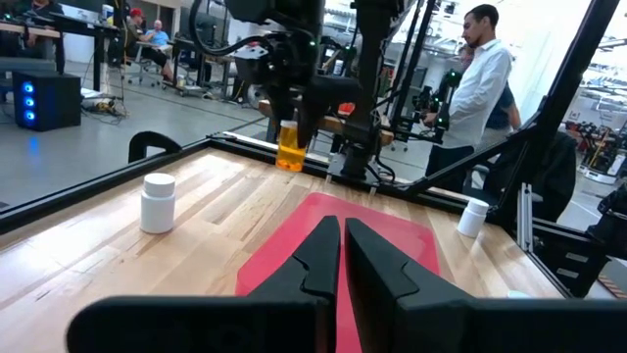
required lateral move for the white bottle at <158, 195>:
left
range to the orange-bodied bottle at <290, 155> from gripper tips:
35.3 cm
fingers to the white bottle at <158, 195> forward along the tool axis:
26.5 cm
